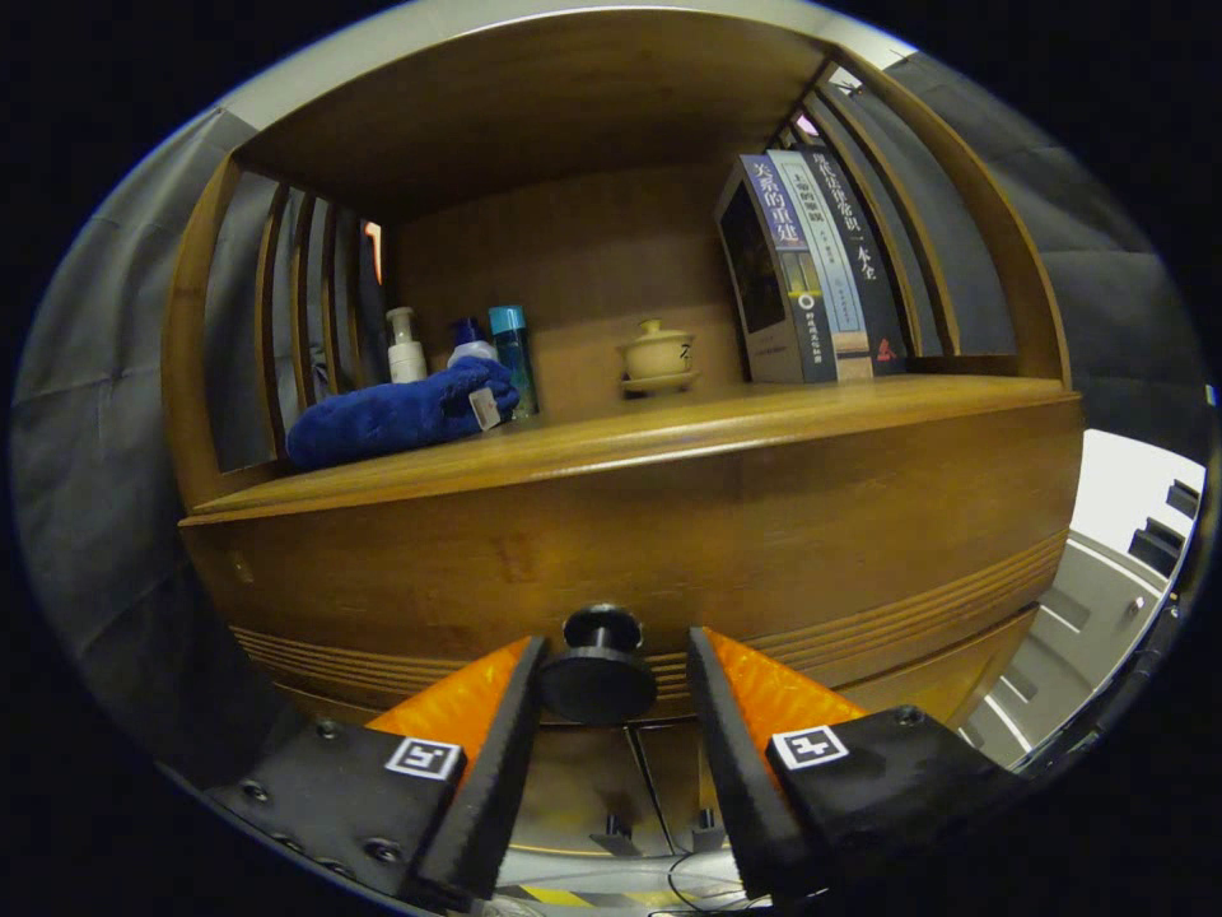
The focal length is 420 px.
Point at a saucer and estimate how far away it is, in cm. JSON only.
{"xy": [660, 383], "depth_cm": 41.1}
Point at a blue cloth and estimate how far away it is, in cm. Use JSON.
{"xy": [388, 418], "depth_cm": 26.4}
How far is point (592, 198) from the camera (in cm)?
44.7
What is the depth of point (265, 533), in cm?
15.7
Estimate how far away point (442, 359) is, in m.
0.51
